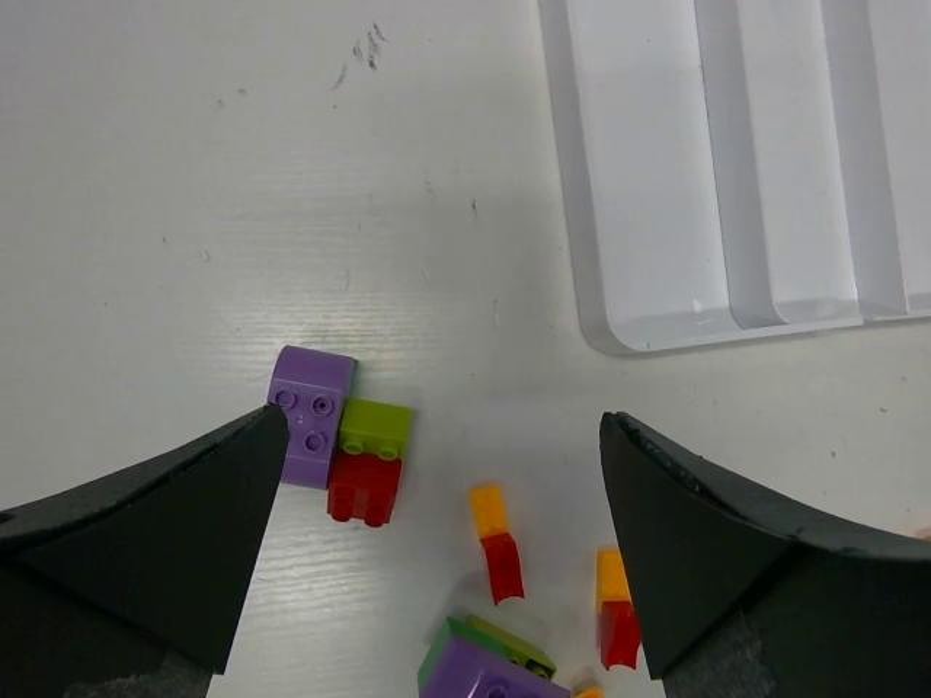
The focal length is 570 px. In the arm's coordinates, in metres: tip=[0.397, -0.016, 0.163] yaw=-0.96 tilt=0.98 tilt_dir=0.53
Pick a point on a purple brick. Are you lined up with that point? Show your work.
Purple brick: at (310, 415)
Going straight down, the gripper lands at: (423, 413)
Offset right in the picture ≈ -0.050 m
Offset up in the picture ≈ 0.000 m
Picture right, in the arm's axes = (cos(yaw), sin(yaw)) = (cos(-0.96), sin(-0.96)) = (0.574, -0.819)
Picture up, in the arm's axes = (-sin(yaw), cos(yaw)) = (0.819, 0.574)
Move = offset right × picture right + offset up × picture up = -0.050 × (0.574, -0.819) + 0.000 × (0.819, 0.574) = (-0.029, 0.041) m
Goal = tip + move = (0.397, -0.016) + (-0.029, 0.041) = (0.368, 0.025) m
Length of the move = √((-0.029)² + 0.041²) = 0.050 m
Lined up (within 0.02 m)? 0.050 ≥ 0.02, so no
